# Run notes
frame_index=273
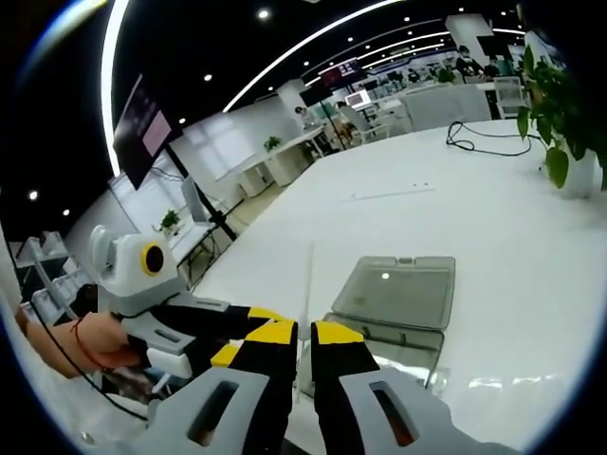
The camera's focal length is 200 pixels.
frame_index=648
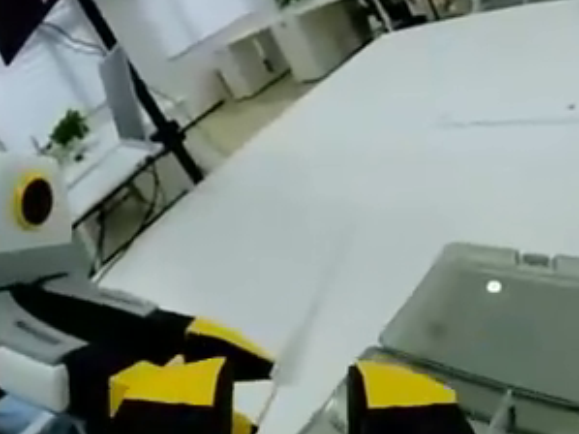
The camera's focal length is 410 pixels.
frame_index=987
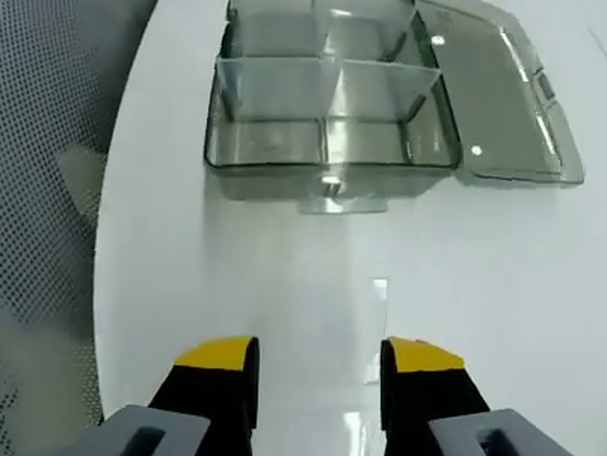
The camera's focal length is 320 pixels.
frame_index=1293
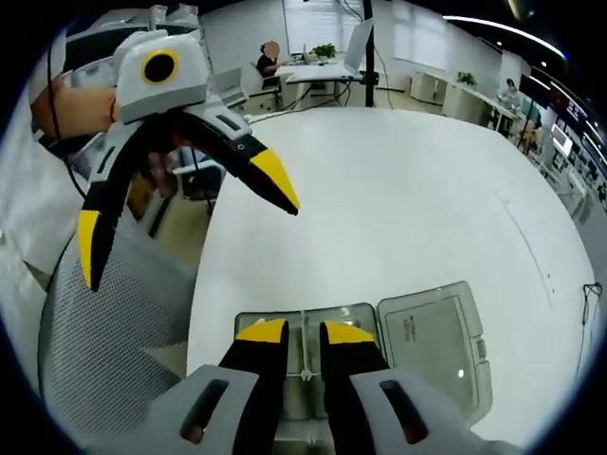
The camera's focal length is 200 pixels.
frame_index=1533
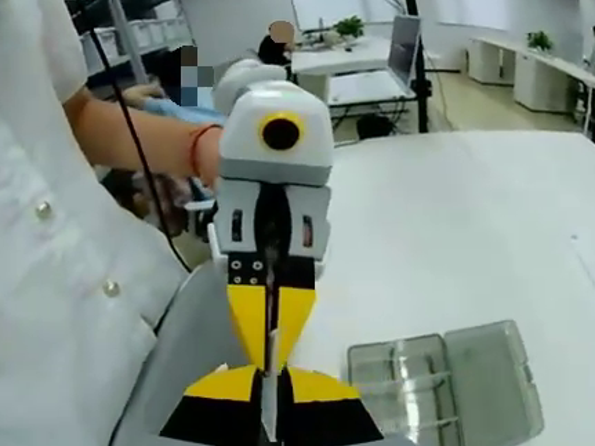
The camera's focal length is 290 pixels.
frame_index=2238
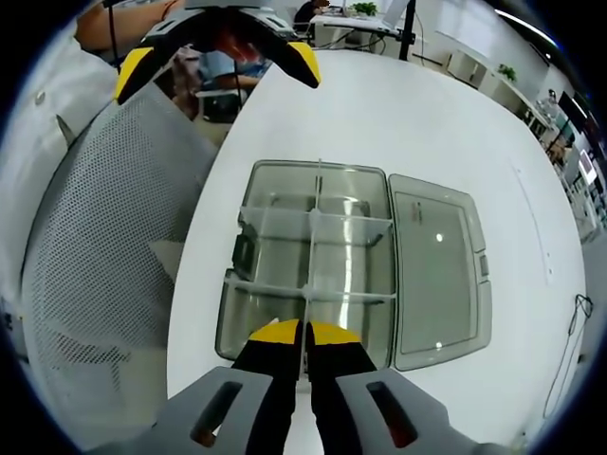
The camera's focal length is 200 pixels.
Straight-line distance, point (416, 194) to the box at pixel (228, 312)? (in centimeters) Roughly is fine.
roughly 19 cm

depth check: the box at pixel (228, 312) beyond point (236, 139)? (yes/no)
no

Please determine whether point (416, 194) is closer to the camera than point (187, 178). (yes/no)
yes

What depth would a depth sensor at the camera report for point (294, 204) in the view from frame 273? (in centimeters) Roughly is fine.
I'd say 79 cm.

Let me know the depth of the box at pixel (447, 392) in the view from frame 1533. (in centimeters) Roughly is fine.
That's 25 cm.

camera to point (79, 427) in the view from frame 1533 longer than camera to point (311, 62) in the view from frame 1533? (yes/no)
no

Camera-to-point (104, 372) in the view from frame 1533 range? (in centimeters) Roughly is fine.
About 16 cm from the camera.

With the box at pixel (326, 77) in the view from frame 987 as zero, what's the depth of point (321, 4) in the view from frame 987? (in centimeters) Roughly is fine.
It's 5 cm deeper.

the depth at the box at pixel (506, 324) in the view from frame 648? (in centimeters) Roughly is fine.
25 cm or so.

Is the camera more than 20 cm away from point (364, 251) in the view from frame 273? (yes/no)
yes

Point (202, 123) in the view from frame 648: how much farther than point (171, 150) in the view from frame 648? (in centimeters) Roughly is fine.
It's 403 cm farther away.

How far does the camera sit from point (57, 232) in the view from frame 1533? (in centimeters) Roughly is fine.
Its depth is about 15 cm.

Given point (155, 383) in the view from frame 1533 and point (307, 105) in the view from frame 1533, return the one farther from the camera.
Point (155, 383) in the view from frame 1533 is the farther one.

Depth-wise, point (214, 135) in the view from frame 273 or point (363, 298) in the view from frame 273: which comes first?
Point (363, 298) in the view from frame 273.

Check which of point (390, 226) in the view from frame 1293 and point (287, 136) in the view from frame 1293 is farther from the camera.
Probably point (287, 136) in the view from frame 1293.

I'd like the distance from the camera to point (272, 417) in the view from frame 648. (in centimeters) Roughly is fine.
Looks like 31 cm.

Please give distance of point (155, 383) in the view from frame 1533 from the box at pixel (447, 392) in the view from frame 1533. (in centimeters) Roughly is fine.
Looks like 31 cm.

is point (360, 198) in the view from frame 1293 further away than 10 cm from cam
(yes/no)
yes

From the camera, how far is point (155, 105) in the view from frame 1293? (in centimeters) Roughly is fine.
That's 9 cm.

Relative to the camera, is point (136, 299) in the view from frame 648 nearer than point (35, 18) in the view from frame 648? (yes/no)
yes

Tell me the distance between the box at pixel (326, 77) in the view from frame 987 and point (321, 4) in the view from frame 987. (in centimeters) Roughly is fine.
Close to 10 cm.

